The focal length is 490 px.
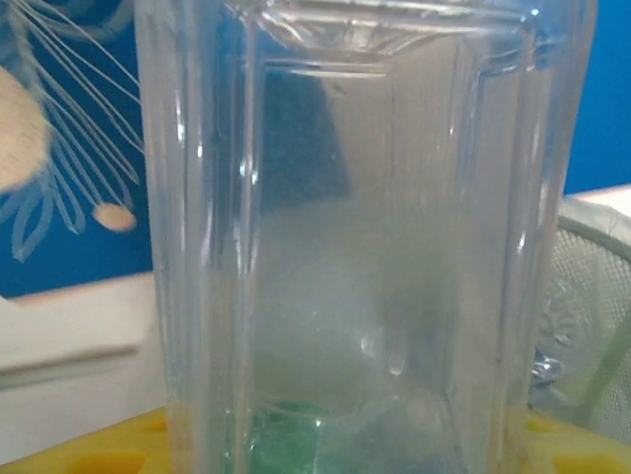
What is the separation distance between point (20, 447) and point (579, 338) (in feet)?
2.048

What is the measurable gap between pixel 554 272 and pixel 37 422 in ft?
2.025

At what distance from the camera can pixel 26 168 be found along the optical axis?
16.76 inches

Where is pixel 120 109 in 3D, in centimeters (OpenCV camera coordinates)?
(-15.0, -9.8, 38.4)

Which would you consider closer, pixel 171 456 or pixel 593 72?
pixel 171 456

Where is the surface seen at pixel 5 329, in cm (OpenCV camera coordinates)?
(-38.1, 11.5, 60.9)

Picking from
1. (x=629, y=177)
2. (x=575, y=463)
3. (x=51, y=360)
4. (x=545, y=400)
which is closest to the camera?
(x=575, y=463)

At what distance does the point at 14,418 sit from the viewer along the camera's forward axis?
615mm

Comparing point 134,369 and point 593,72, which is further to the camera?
point 134,369

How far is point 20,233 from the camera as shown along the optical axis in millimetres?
484

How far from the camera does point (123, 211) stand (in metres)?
0.466

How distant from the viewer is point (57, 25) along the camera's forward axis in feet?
1.101

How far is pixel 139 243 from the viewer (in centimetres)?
49.9

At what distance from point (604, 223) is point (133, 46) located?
323mm

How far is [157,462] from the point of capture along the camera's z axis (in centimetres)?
6.9

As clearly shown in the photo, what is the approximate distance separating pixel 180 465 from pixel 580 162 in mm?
459

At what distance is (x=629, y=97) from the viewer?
15.08 inches

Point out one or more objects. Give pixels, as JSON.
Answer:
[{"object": "clear bottle", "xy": [354, 266]}]
